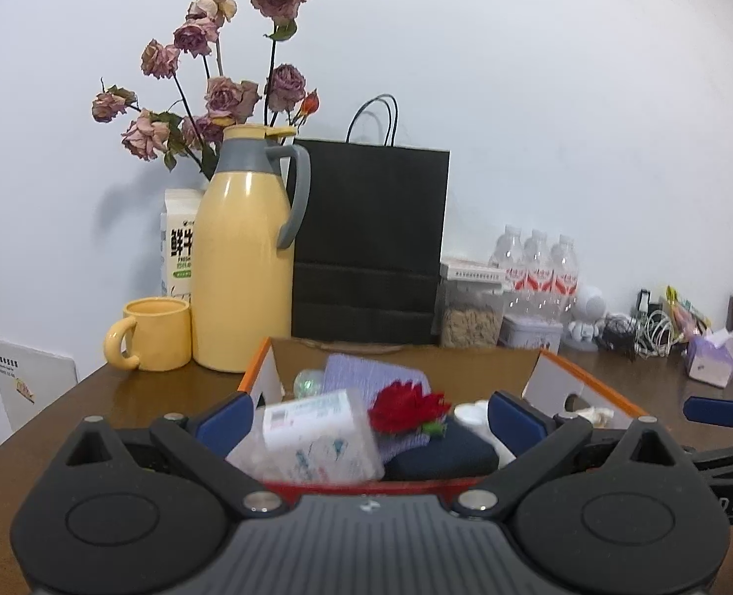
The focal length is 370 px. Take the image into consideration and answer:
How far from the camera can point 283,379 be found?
0.385m

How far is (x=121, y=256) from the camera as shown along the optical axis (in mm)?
655

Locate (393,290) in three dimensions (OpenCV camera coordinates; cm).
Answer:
(4.3, -1.2, 57.8)

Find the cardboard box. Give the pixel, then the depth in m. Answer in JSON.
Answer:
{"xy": [578, 391], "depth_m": 0.330}

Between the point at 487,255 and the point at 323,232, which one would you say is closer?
the point at 323,232

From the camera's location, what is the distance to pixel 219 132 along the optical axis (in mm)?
437

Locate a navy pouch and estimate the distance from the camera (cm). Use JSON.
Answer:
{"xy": [443, 460], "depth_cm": 22.4}

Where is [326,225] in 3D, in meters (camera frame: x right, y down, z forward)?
(-0.062, -0.113, 0.565)

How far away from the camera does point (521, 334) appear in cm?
58.1

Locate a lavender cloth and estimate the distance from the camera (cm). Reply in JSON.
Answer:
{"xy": [369, 376], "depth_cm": 33.2}

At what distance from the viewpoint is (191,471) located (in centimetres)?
6.6

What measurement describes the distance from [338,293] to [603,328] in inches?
22.81

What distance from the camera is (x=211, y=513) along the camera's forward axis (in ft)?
0.170

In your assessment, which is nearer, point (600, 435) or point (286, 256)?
point (600, 435)

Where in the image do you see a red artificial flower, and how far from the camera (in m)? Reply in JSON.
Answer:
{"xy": [406, 410], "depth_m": 0.239}

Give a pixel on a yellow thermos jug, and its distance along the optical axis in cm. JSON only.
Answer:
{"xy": [243, 269], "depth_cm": 41.9}

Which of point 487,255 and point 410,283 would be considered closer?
point 410,283

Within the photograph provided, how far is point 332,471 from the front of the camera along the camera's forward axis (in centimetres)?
20.9

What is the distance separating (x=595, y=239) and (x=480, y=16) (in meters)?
0.548

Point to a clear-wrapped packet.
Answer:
[319,435]

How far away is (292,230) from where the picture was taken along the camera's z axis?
422 millimetres

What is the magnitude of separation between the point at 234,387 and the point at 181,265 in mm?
211

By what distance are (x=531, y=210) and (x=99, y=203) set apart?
917mm
